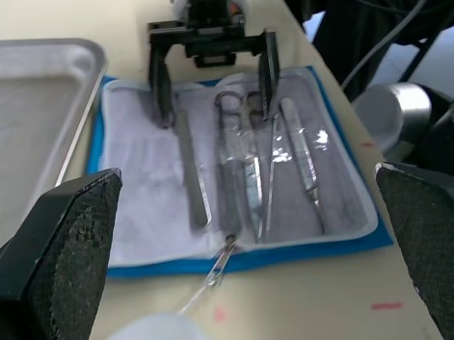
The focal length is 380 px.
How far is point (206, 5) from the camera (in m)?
0.292
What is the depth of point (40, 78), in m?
0.339
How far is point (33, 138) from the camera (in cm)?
29.1
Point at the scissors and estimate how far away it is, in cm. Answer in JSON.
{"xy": [239, 112], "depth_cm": 28.1}
